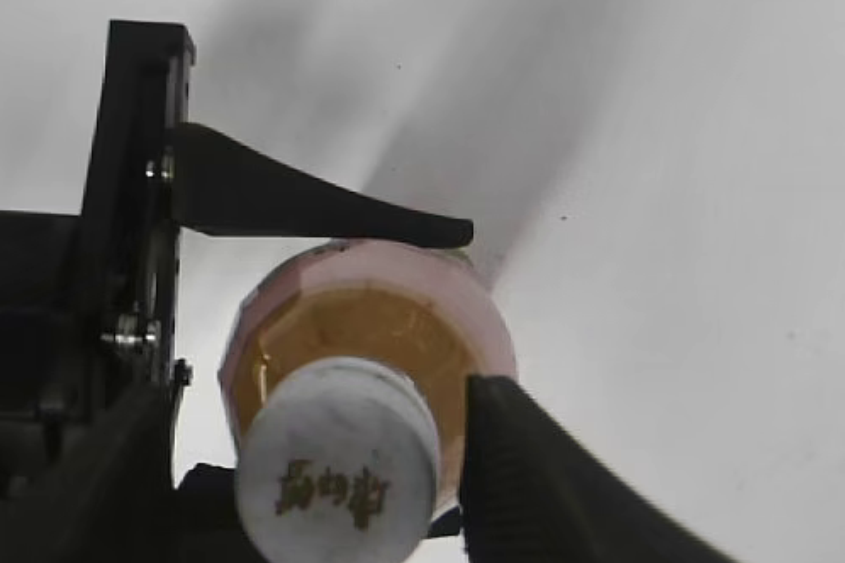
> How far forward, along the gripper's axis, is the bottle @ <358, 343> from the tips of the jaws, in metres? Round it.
0.03 metres
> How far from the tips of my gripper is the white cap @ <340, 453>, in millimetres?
6 millimetres
